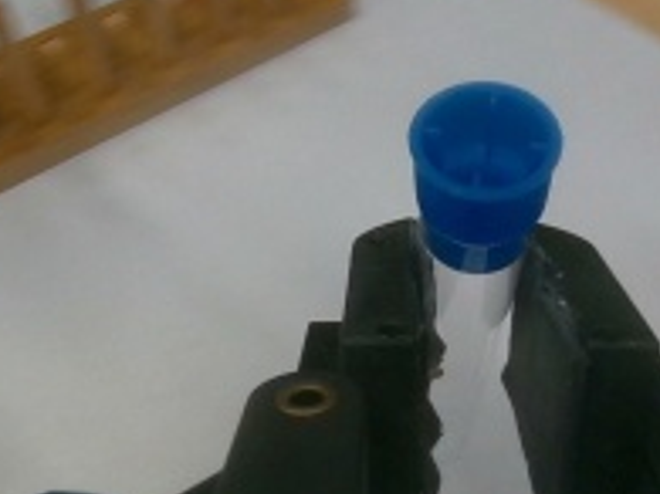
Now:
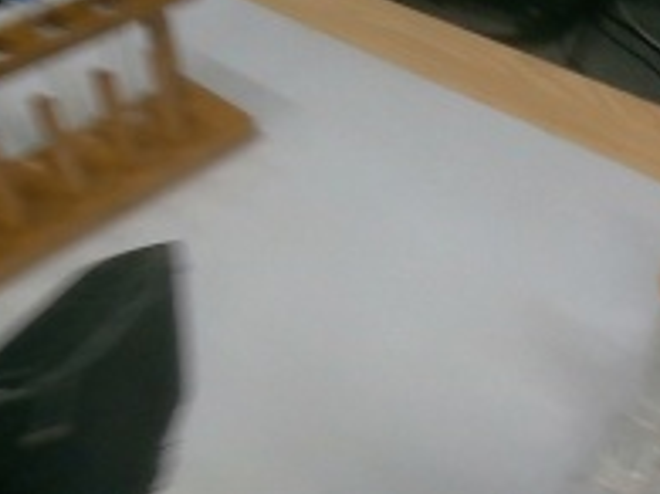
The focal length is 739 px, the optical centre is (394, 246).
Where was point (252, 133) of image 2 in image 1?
[350, 11]
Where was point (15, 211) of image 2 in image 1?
[100, 71]
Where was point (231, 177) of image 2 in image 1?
[326, 58]
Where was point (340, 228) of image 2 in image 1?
hidden
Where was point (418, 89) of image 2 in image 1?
out of view
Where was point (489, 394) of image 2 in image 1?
hidden
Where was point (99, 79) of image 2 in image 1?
out of view
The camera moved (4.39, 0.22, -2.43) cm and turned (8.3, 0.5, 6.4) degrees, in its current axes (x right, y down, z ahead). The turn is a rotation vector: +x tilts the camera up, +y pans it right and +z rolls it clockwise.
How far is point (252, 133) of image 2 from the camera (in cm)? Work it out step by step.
In image 1: (350, 11)
Lens distortion: small
Without the rotation = (350, 11) rotated by (-8.3, -0.5, -6.4) degrees = (326, 131)
Shift in x = 326 − 252 = 74 px
Pixels from centre = 326 − 394 = -68 px
Depth = (focal length × move right − pixels from centre × move ahead) ÷ shift = (739 × 4.39 − (-68) × (-2.43)) ÷ 74 = (3244.21 − 165.24) ÷ 74 = 3078.97 ÷ 74 = 41.6 cm
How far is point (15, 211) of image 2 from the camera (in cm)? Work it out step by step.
In image 1: (100, 71)
Lens distortion: small
Without the rotation = (100, 71) rotated by (-8.3, -0.5, -6.4) degrees = (87, 214)
Shift in x = 87 − 15 = 72 px
Pixels from centre = 87 − 394 = -307 px
Depth = (focal length × move right − pixels from centre × move ahead) ÷ shift = (739 × 4.39 − (-307) × (-2.43)) ÷ 72 = (3244.21 − 746.01) ÷ 72 = 2498.2 ÷ 72 = 34.7 cm
